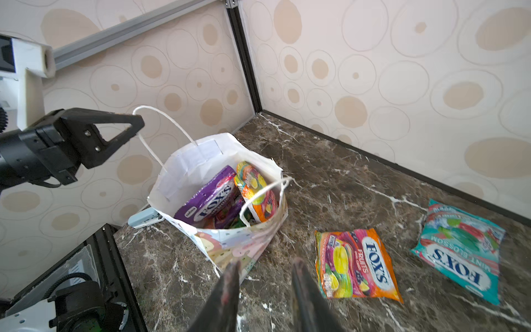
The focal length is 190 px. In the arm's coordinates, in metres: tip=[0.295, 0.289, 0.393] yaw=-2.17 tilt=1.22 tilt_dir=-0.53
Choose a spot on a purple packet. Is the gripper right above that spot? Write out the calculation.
Purple packet: at (210, 196)
Where the gripper would land: (302, 328)
Offset right in the image ≈ -0.129 m
Offset up in the image ≈ 0.162 m
Image right, in the arm's axes = (cos(yaw), sin(yaw)) = (cos(-2.17), sin(-2.17)) = (-0.564, -0.826)
Image up, in the arm's axes = (-sin(yaw), cos(yaw)) = (0.826, -0.564)
Move = offset right · image right + offset up · image up = -0.129 · (-0.564, -0.826) + 0.162 · (0.826, -0.564) = (0.207, 0.015) m
Goal = tip + move = (0.295, 0.289) + (0.207, 0.015) = (0.502, 0.304) m
Distance to move = √(0.207² + 0.015²) = 0.208 m
Lined up (within 0.02 m)? 0.208 ≥ 0.02, so no
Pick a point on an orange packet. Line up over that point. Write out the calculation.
Orange packet: at (256, 192)
Where the gripper would land: (302, 328)
Offset right in the image ≈ -0.048 m
Offset up in the image ≈ 0.167 m
Image right, in the arm's axes = (cos(yaw), sin(yaw)) = (cos(-2.17), sin(-2.17)) = (-0.564, -0.826)
Image up, in the arm's axes = (-sin(yaw), cos(yaw)) = (0.826, -0.564)
Move = offset right · image right + offset up · image up = -0.048 · (-0.564, -0.826) + 0.167 · (0.826, -0.564) = (0.165, -0.055) m
Goal = tip + move = (0.295, 0.289) + (0.165, -0.055) = (0.460, 0.234) m
Distance to move = √(0.165² + (-0.055)²) = 0.174 m
Lined up to begin with (within 0.02 m)? 0.174 ≥ 0.02, so no
